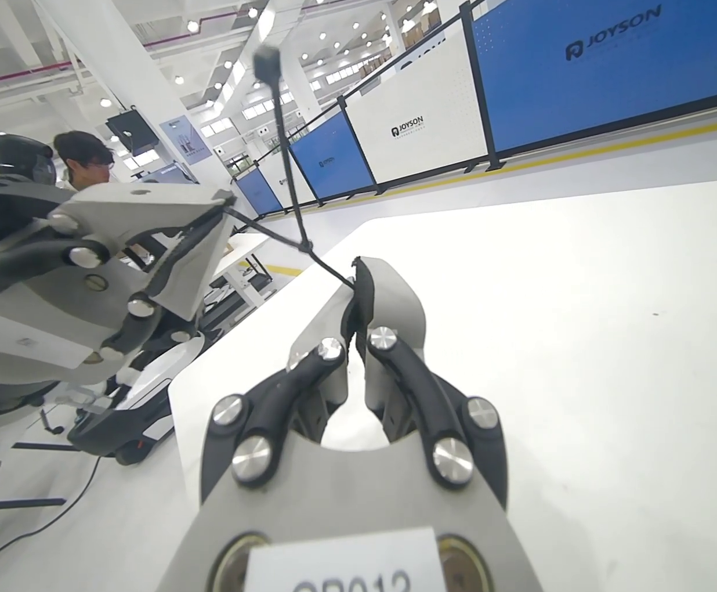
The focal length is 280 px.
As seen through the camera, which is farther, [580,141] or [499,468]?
[580,141]

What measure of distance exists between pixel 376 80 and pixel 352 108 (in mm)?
350

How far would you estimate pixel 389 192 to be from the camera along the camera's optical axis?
3044mm

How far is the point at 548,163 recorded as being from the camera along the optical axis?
178.1 centimetres

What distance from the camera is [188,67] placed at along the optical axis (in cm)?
431.2

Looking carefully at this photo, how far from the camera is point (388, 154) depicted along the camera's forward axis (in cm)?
282.5

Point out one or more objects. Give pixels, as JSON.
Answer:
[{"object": "thin black plastic zip tie", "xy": [304, 245]}]

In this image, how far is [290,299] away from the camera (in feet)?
1.769

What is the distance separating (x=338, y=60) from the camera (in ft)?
15.323

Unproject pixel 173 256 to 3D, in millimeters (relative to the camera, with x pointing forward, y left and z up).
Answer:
(90, 64, 14)

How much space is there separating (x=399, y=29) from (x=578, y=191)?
5248 millimetres

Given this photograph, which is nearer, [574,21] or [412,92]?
[574,21]

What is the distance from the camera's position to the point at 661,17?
3.937 feet

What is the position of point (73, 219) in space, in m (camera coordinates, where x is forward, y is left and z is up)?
(0.087, 0.096, 0.026)

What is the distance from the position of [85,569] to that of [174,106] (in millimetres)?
3703

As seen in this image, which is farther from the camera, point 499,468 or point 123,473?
point 123,473

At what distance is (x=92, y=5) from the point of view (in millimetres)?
2132

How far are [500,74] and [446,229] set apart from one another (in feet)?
7.056
